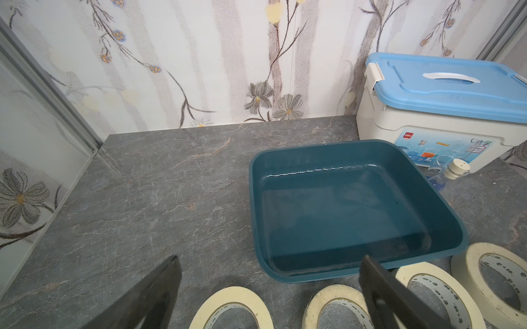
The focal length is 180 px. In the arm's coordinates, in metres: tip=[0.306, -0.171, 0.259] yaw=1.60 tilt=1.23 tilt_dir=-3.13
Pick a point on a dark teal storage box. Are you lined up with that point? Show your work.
Dark teal storage box: pixel (344, 201)
Where the gripper would land if lowered vertically: (262, 317)
Error right in the picture ≈ 0.177 m
Error up in the picture ≈ 0.189 m
Picture right, in the arm's axes = (cos(yaw), sin(yaw)) = (cos(1.60), sin(1.60)) = (-0.029, 1.000)
Picture up, in the arm's axes = (-sin(yaw), cos(yaw)) = (-1.000, -0.029)
Move = error right × picture right + error up × picture up = 0.177 × (-0.029, 1.000) + 0.189 × (-1.000, -0.029) = (-0.194, 0.172) m
Goal = tip + move = (0.306, -0.171) + (-0.194, 0.172) = (0.112, 0.001) m
Distance to move = √((-0.194)² + 0.172²) = 0.259 m
Lined up (within 0.02 m)? 0.259 ≥ 0.02, so no
